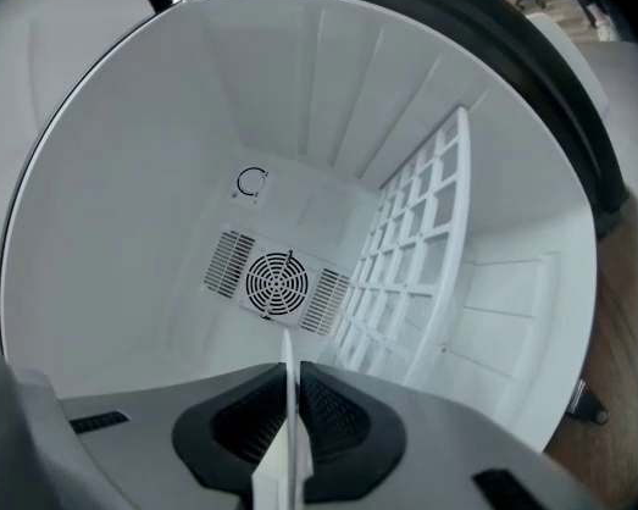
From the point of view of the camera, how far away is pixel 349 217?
0.855 ft

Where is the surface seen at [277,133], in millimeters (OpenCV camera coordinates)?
(-48, -153, 207)

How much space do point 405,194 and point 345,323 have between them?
0.476ft

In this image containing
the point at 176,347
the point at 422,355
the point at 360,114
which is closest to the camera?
the point at 422,355

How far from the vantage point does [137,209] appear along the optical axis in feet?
0.40

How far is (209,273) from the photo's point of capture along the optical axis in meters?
0.23

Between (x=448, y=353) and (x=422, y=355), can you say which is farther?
(x=448, y=353)

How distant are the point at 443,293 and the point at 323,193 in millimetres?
216

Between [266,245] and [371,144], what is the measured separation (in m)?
0.17

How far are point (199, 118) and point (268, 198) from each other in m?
0.13

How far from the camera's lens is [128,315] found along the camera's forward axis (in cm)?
13.1

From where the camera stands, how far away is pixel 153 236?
0.496 ft

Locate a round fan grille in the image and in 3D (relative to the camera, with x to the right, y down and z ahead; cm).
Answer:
(273,283), at (-5.7, 3.6, 22.6)

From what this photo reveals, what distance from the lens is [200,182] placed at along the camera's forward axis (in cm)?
20.0

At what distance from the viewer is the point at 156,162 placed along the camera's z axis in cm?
12.6

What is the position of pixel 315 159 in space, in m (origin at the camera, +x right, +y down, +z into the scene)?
(-0.003, -0.129, 0.236)

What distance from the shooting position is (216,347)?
0.701 feet

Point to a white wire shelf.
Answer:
[421,244]

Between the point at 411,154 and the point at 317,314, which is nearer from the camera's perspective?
the point at 411,154
